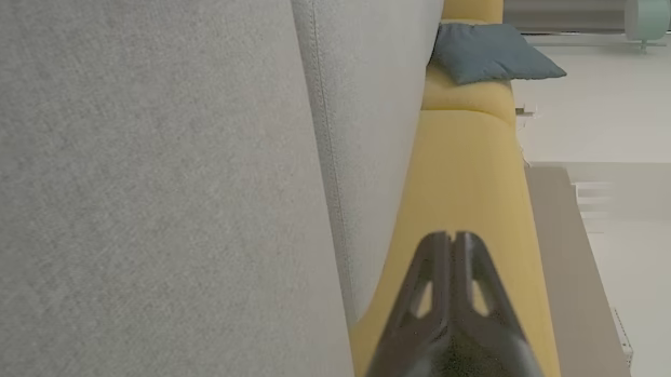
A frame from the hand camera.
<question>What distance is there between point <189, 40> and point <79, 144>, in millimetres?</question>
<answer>84 mm.</answer>
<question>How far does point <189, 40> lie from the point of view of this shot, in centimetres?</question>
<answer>25.7 cm.</answer>
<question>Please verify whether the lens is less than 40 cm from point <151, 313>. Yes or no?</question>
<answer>Yes.</answer>
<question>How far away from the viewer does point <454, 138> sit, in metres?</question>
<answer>1.546 m.</answer>
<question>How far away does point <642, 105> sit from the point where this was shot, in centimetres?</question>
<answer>240.7 cm.</answer>
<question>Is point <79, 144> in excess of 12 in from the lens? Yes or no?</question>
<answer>No.</answer>
